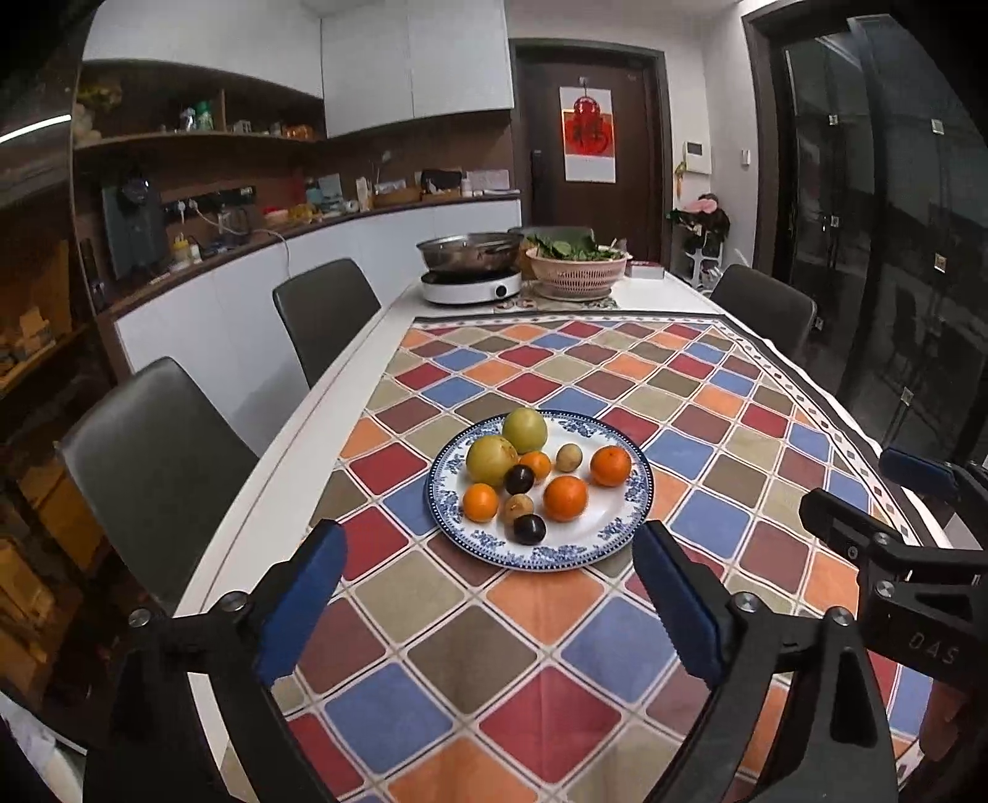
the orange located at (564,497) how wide 3.9 cm
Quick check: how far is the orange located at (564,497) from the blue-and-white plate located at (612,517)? 4.9 cm
